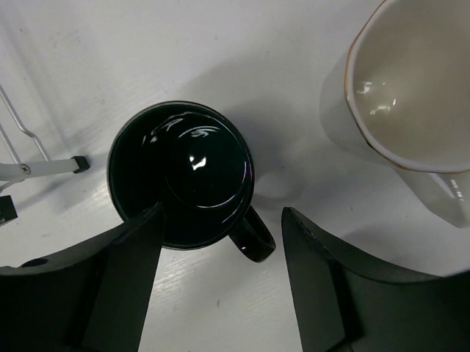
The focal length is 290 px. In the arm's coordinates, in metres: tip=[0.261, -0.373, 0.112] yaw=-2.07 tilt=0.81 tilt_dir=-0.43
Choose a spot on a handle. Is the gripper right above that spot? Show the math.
Handle: at (252, 236)
Going straight down, the gripper lands at: (235, 191)
Gap right in the image ≈ 0.015 m
Gap up in the image ≈ -0.021 m
Image right, in the arm's axes = (cos(yaw), sin(yaw)) = (cos(-2.07), sin(-2.07)) = (-0.479, -0.878)
Image up, in the arm's axes = (-sin(yaw), cos(yaw)) = (0.878, -0.479)
Move = gap right * image right + gap up * image up = 0.015 * (-0.479, -0.878) + (-0.021) * (0.878, -0.479) = (-0.026, -0.003) m
Goal = tip + move = (0.261, -0.373) + (-0.026, -0.003) = (0.235, -0.376) m
Distance to move = sqrt((-0.026)^2 + (-0.003)^2) = 0.026 m
Lined up (within 0.02 m)? 0.026 >= 0.02, so no
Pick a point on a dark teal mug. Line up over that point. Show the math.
Dark teal mug: at (182, 172)
Going straight down, the gripper lands at: (235, 191)
Gap right in the image ≈ -0.044 m
Gap up in the image ≈ 0.015 m
Image right, in the arm's axes = (cos(yaw), sin(yaw)) = (cos(-2.07), sin(-2.07)) = (-0.479, -0.878)
Image up, in the arm's axes = (-sin(yaw), cos(yaw)) = (0.878, -0.479)
Move = gap right * image right + gap up * image up = -0.044 * (-0.479, -0.878) + 0.015 * (0.878, -0.479) = (0.034, 0.031) m
Goal = tip + move = (0.261, -0.373) + (0.034, 0.031) = (0.295, -0.342) m
Distance to move = sqrt(0.034^2 + 0.031^2) = 0.046 m
Lined up before moving (within 0.02 m)? 0.046 >= 0.02, so no
